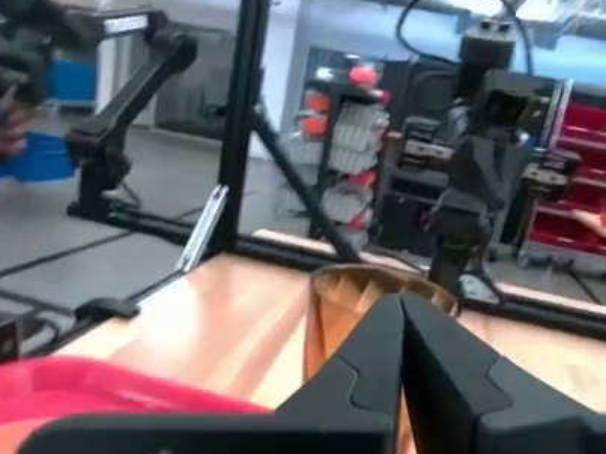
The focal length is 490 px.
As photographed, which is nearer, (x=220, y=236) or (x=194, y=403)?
(x=194, y=403)

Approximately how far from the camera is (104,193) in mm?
864

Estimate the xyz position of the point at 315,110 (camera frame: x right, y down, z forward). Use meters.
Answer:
(0.080, -0.704, 2.960)

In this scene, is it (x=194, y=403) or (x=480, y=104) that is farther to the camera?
(x=480, y=104)

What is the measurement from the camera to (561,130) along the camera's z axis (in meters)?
3.985

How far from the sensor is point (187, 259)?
0.724 meters

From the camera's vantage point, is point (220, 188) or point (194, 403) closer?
point (194, 403)

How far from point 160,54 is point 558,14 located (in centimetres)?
470.2

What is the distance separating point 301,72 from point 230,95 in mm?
4684

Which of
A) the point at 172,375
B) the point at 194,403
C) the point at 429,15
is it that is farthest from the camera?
the point at 429,15

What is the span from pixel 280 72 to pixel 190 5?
1.159 metres

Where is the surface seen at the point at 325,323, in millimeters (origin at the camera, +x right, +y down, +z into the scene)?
(13, 52, 259)

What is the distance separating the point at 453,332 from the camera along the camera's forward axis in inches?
3.19

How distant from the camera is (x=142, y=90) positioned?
2.796ft

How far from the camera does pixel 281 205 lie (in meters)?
3.207

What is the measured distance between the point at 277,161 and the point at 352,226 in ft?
8.575

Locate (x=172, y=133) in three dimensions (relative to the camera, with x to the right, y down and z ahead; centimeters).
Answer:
(-143.4, -104.2, 558.1)

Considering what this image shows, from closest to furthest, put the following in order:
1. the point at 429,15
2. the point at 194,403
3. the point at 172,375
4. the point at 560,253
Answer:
the point at 194,403 < the point at 172,375 < the point at 560,253 < the point at 429,15

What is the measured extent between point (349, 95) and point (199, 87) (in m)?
2.944

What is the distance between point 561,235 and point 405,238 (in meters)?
1.607

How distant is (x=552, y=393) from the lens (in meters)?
0.060

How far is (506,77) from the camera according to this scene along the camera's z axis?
1.500 ft

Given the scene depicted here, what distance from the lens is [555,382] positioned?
53.3cm
